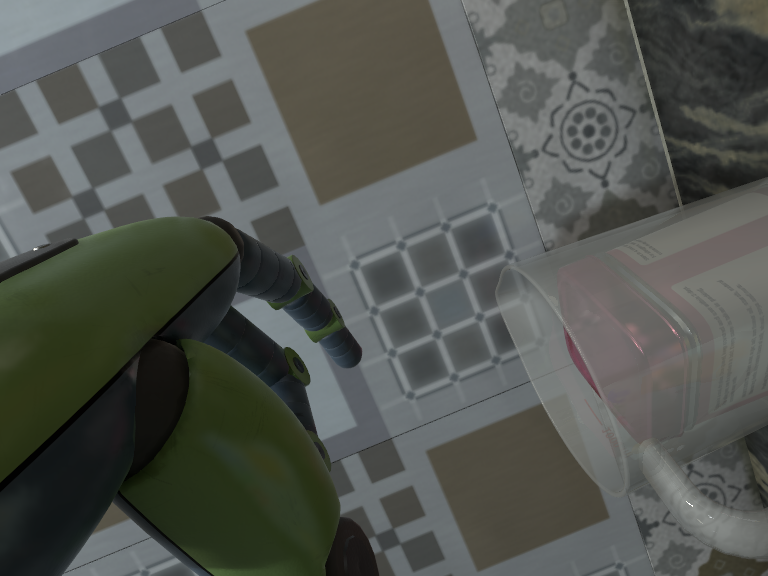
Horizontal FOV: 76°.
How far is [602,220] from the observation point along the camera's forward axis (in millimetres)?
330

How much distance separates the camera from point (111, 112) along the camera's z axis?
0.296 metres

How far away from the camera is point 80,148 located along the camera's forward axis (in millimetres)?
299

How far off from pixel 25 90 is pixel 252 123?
13.3 cm

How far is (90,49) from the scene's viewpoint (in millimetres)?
289

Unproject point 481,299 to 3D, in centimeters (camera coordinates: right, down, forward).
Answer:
(6.7, 0.8, 33.5)

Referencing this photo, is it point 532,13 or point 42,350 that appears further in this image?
point 532,13

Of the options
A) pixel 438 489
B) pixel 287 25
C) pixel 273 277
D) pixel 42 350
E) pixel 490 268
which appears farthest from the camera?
pixel 438 489

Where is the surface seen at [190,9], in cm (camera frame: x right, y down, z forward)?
(-11.4, -16.4, 28.9)

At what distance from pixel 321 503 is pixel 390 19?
29.0cm

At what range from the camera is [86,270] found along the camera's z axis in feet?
0.251

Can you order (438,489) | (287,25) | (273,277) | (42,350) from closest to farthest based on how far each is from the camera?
(42,350), (273,277), (287,25), (438,489)

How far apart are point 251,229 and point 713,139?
28.0 cm

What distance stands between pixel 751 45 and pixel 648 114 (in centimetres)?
8.5

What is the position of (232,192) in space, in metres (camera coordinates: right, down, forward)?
(-0.096, -0.060, 0.310)

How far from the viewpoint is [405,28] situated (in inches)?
11.77

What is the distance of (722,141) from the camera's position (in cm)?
27.5

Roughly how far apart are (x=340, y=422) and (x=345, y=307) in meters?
0.083

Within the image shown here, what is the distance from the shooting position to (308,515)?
8.7 cm

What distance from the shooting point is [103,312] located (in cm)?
7.1

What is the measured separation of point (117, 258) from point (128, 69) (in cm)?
26.6

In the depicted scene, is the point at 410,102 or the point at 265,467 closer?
the point at 265,467
